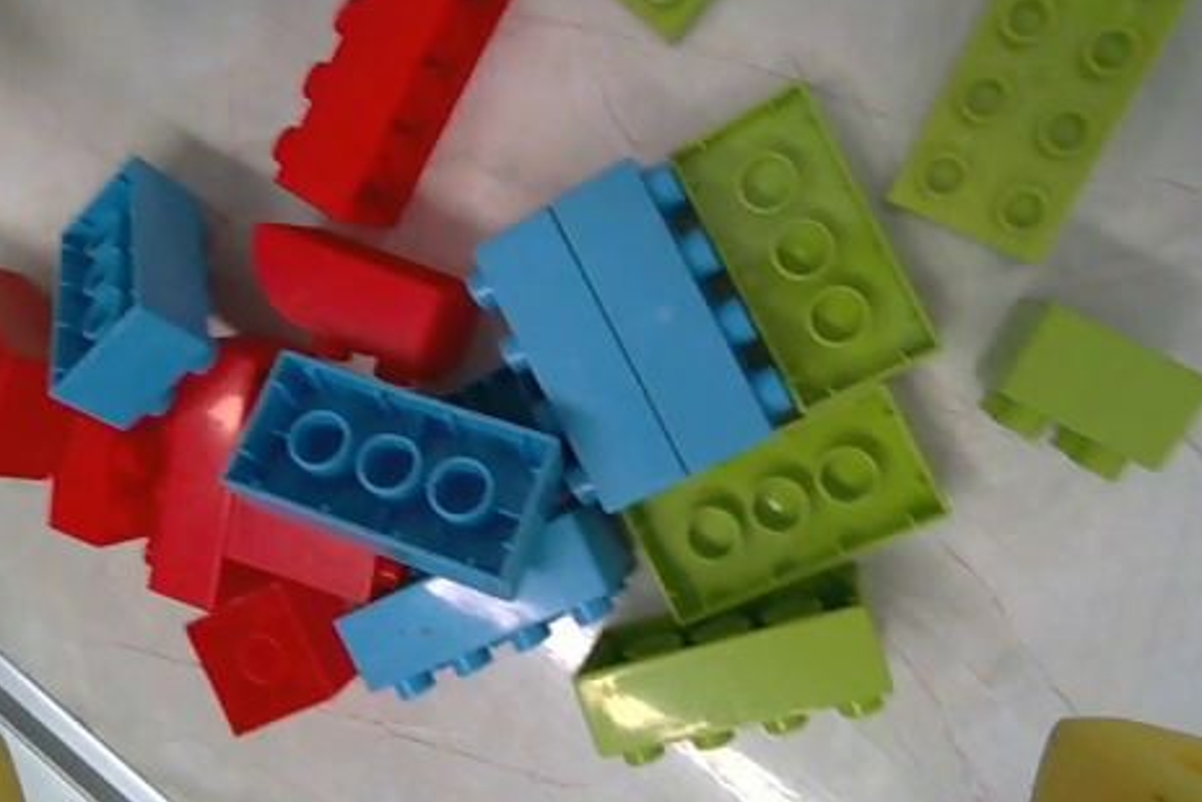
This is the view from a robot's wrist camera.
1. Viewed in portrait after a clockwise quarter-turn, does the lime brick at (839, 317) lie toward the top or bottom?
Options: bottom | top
bottom
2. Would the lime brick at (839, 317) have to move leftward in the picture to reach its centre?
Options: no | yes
yes
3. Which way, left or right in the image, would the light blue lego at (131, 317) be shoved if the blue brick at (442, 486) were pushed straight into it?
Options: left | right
left
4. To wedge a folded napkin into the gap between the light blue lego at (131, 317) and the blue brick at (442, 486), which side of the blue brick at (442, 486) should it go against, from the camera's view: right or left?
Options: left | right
left
